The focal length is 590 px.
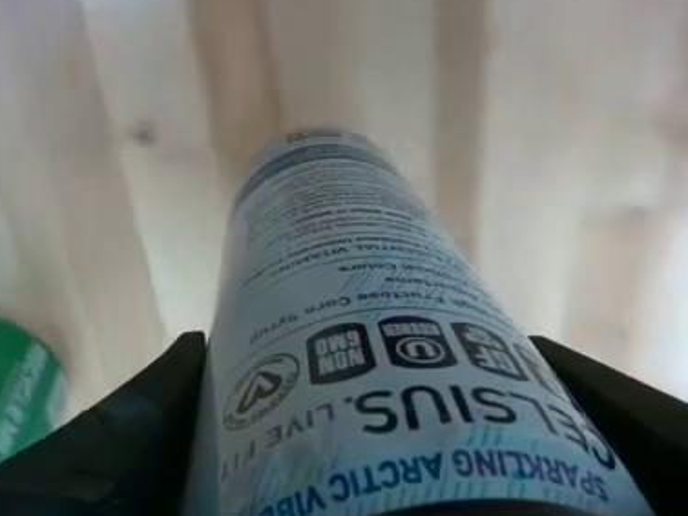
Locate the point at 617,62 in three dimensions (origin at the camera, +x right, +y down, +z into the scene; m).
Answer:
(0.101, -0.072, 0.221)

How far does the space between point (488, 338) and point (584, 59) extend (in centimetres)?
17.8

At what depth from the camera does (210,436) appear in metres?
0.072

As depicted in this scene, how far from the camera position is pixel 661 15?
215 mm

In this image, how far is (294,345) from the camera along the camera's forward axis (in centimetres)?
7.4

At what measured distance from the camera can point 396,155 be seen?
222 mm

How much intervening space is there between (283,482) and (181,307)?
0.187 meters

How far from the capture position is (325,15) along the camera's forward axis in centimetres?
19.4

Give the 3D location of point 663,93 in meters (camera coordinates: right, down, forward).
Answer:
(0.123, -0.064, 0.230)

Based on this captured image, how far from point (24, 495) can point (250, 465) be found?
2.2cm

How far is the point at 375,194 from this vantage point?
0.119m

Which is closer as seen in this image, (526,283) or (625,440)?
(625,440)

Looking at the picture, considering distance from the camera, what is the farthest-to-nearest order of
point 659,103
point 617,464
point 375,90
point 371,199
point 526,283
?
1. point 526,283
2. point 659,103
3. point 375,90
4. point 371,199
5. point 617,464

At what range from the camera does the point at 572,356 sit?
0.094m

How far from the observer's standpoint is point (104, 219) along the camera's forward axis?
8.36 inches

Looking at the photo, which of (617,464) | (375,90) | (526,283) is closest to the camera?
(617,464)

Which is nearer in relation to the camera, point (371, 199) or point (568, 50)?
point (371, 199)

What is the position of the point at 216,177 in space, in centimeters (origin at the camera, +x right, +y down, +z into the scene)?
(-4.6, -2.9, 21.3)

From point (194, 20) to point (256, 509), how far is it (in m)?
0.169

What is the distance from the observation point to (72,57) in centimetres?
18.5

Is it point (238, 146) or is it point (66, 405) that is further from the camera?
point (66, 405)

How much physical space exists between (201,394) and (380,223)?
1.65 inches

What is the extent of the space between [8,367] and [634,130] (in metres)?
0.250
